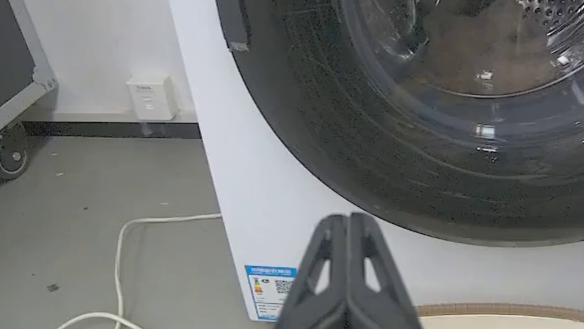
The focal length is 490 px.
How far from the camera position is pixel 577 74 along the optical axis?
16.91 inches

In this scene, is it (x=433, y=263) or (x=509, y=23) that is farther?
(x=433, y=263)

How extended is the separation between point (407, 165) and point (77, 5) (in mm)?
947

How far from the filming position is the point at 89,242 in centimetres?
95.9

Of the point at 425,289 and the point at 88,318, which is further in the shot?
the point at 88,318

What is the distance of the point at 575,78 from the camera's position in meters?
0.432

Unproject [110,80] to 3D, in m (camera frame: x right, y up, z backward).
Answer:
(-0.424, 0.195, -1.221)

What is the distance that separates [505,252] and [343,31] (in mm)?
307

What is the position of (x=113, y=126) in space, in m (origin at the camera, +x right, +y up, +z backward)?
(-0.444, 0.092, -1.295)

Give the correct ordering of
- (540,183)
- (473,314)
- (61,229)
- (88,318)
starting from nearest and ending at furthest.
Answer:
(540,183)
(473,314)
(88,318)
(61,229)

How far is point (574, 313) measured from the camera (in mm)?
480

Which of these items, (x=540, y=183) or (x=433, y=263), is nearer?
(x=540, y=183)

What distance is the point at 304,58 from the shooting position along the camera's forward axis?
1.417 feet

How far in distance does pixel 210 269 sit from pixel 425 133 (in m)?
0.508

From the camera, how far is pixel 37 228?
1.025m

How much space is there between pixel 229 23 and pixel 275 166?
0.168 m

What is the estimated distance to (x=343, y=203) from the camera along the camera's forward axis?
53.4cm

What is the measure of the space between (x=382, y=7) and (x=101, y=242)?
731 mm

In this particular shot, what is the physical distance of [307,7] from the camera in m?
0.417

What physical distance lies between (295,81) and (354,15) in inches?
3.18

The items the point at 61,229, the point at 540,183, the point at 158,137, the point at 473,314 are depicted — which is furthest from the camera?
the point at 158,137

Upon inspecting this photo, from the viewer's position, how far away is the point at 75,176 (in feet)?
3.846

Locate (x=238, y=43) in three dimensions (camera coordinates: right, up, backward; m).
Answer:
(-0.044, 0.100, -0.423)
